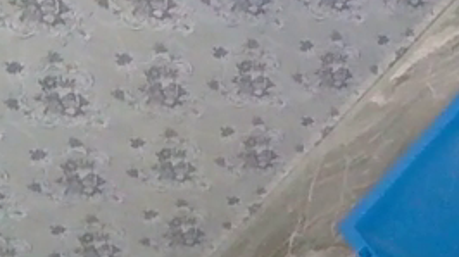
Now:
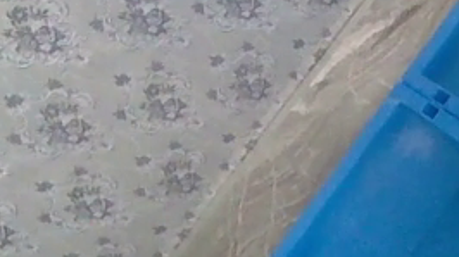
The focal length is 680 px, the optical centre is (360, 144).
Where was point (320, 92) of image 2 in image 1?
[398, 86]
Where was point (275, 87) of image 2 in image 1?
[356, 78]
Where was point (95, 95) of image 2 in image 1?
[194, 64]
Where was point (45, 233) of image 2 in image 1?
[131, 188]
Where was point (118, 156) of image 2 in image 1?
[205, 124]
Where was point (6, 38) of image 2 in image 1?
[125, 1]
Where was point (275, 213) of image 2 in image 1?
[344, 193]
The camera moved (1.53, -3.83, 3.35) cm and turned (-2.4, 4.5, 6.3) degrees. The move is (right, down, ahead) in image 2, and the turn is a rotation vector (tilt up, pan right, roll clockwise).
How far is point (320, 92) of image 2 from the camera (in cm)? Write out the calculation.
Match in image 1: (398, 86)
Lens distortion: small
With the camera's turn undone = (398, 86) rotated by (2.4, -4.5, -6.3) degrees = (337, 56)
Disparity in y = 56 - 92 = -36 px
Pixels from centre = 56 - 144 = -88 px
Depth = (focal length · move down - pixels from centre · move ahead) / disparity = (680 · (-3.83) - (-88) · 3.35) / (-36) = (-2604.4 - (-294.8)) / (-36) = -2309.6 / (-36) = 64.2 cm
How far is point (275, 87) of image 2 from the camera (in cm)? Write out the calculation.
Match in image 1: (356, 78)
Lens distortion: small
With the camera's turn undone = (356, 78) rotated by (2.4, -4.5, -6.3) degrees = (294, 53)
Disparity in y = 53 - 87 = -34 px
Pixels from centre = 53 - 144 = -91 px
Depth = (focal length · move down - pixels from centre · move ahead) / disparity = (680 · (-3.83) - (-91) · 3.35) / (-34) = (-2604.4 - (-304.85)) / (-34) = -2299.55 / (-34) = 67.6 cm
